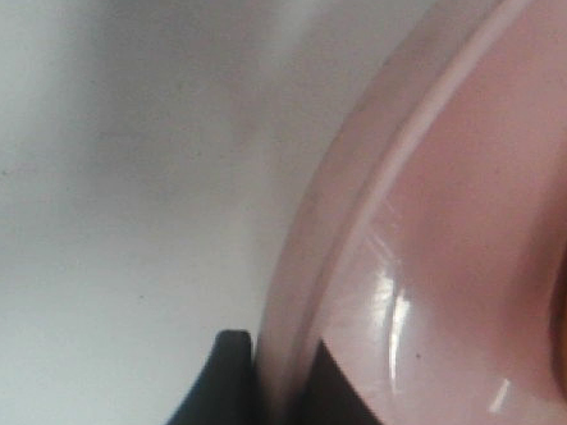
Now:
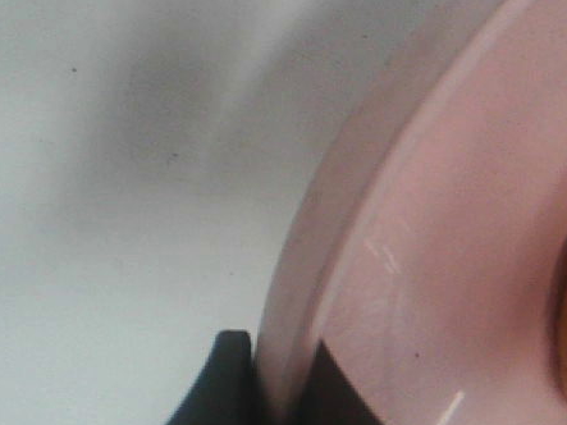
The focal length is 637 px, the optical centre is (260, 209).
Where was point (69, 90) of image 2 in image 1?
out of view
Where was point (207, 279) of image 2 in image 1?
[99, 317]
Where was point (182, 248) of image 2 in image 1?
[47, 292]
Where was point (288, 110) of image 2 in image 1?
[145, 72]
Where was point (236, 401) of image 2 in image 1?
on the gripper
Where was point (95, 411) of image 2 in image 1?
out of view
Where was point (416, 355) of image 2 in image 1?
moved
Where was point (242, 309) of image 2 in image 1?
[160, 337]
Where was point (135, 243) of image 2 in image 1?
out of view
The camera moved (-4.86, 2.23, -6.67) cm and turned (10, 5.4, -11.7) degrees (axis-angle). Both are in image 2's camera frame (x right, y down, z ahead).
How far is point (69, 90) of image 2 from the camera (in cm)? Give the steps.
Match in image 1: out of view, so can't triangulate
Estimated depth ≈ 19.0 cm
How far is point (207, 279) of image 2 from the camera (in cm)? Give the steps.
Match in image 1: (99, 317)
Lens distortion: small
With the camera's turn undone = (99, 317) rotated by (-10, -5.4, 11.7) degrees = (-7, 396)
Shift in x = -7 - 207 = -214 px
Pixels from centre = -7 - 260 = -267 px
Depth = (focal length × move right - pixels from centre × move ahead) / shift = (637 × (-4.86) - (-267) × (-6.67)) / (-214) = (-3095.82 - 1780.89) / (-214) = -4876.71 / (-214) = 22.8 cm
